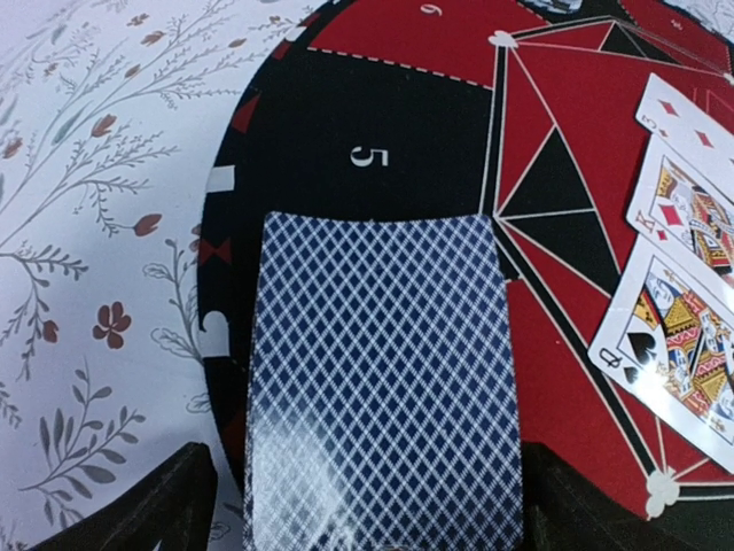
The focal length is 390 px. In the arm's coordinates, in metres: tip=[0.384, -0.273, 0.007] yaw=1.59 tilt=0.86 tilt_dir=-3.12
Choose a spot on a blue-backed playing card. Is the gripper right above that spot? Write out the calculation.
Blue-backed playing card: pixel (384, 379)
Spot straight below the gripper: (364, 468)
Error right in the picture ≈ 0.004 m
Error up in the picture ≈ 0.022 m
Picture right, in the arm's axes = (cos(yaw), sin(yaw)) = (cos(1.59), sin(1.59)) = (-0.019, 1.000)
Picture up, in the arm's axes = (-sin(yaw), cos(yaw)) = (-1.000, -0.019)
Move = error right × picture right + error up × picture up = 0.004 × (-0.019, 1.000) + 0.022 × (-1.000, -0.019) = (-0.022, 0.004) m
Goal = tip + move = (0.384, -0.273) + (-0.022, 0.004) = (0.362, -0.269) m
Length of the move = √((-0.022)² + 0.004²) = 0.022 m
Lined up (within 0.02 m)? 0.022 ≥ 0.02, so no
